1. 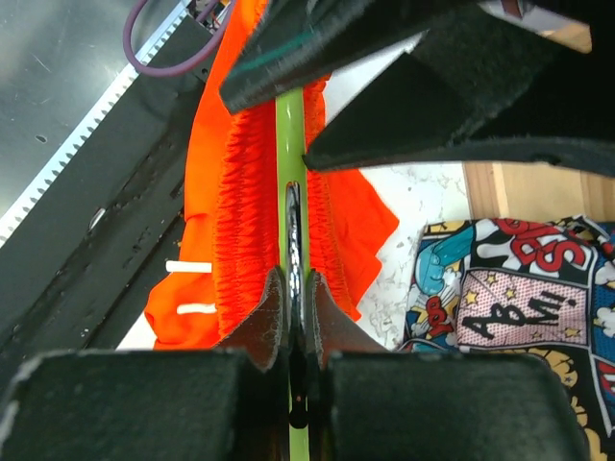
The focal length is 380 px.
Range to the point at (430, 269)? 0.489 metres.
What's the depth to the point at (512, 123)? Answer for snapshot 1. 0.102 metres.
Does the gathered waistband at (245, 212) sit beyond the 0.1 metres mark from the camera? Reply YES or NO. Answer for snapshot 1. YES.
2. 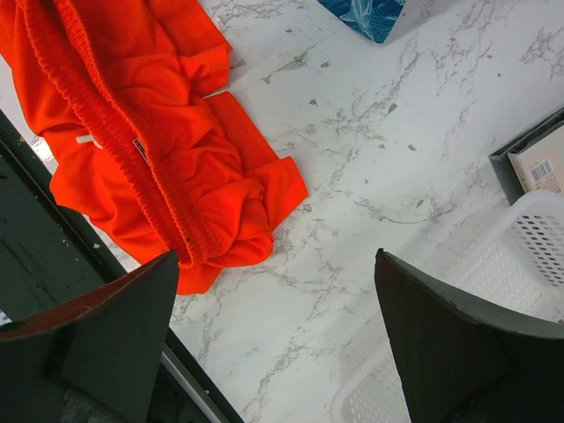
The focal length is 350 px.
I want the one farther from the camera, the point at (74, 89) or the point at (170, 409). The point at (170, 409).
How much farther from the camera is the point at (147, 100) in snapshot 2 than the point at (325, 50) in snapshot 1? 0.266 metres.
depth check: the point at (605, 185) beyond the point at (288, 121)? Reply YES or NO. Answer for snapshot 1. YES.
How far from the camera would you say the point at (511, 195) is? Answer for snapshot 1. 0.543 metres.
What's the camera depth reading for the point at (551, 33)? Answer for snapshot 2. 0.440 metres.
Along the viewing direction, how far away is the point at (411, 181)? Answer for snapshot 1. 0.494 metres.
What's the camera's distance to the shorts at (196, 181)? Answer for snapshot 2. 0.374 metres.
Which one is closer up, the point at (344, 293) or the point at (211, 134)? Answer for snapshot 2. The point at (211, 134).
